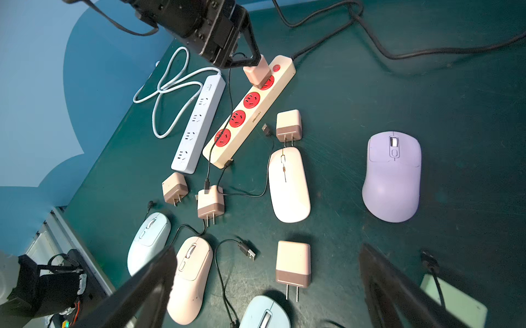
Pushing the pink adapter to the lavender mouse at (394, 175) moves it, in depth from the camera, closer
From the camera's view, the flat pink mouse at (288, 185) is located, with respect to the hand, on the right.
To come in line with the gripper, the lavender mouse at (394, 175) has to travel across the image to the left.
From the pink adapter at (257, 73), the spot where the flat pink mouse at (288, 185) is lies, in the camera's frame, 4.9 centimeters right, 18.4 centimeters down and 6.7 centimeters back.
